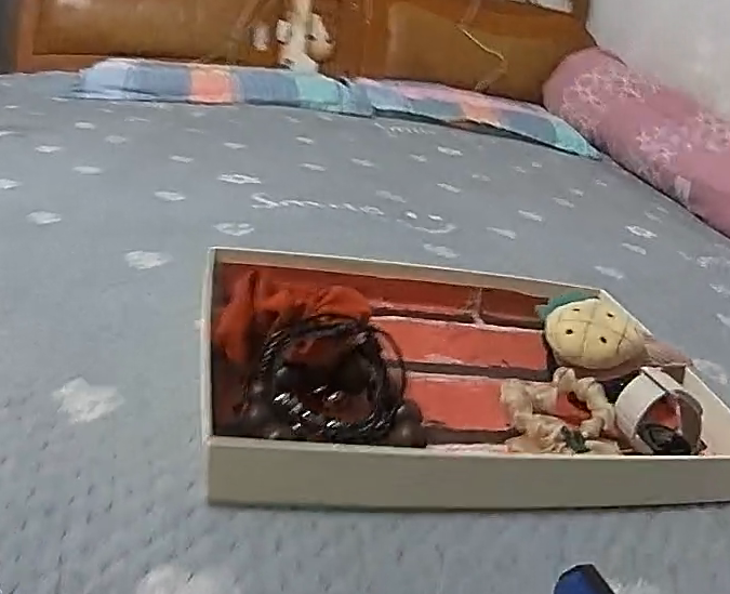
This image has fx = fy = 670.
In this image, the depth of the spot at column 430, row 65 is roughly 75 in.
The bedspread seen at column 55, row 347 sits 15 in from the camera.
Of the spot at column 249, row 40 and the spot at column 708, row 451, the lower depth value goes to the spot at column 708, row 451.
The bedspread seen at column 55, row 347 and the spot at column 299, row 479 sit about 8 in from each other.
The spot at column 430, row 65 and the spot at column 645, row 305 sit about 57 in from each other.
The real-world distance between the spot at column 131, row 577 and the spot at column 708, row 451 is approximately 14 in.
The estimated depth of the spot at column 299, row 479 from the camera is 11 in.
